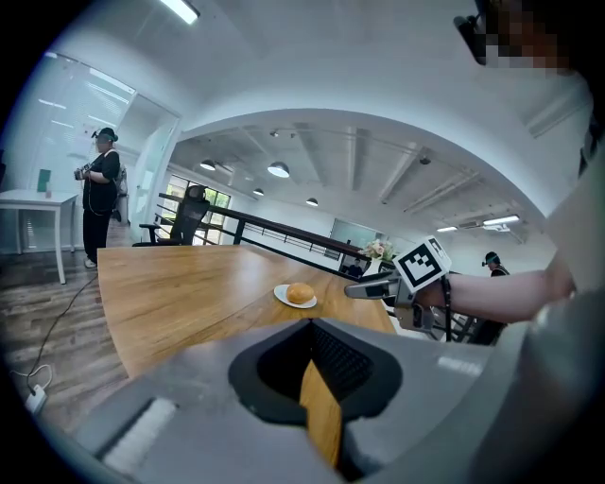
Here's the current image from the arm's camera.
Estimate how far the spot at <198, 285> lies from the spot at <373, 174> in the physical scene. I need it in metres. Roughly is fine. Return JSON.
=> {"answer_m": 5.4}
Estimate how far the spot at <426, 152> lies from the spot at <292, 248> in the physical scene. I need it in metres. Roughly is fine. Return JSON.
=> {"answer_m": 6.0}
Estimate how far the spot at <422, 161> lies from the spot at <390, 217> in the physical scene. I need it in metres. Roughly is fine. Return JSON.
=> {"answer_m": 4.1}
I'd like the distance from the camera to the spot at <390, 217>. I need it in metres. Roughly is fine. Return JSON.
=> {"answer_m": 5.7}
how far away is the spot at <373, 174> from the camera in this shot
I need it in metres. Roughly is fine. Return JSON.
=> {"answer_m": 4.3}
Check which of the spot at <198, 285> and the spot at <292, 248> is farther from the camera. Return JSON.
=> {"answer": "spot at <292, 248>"}
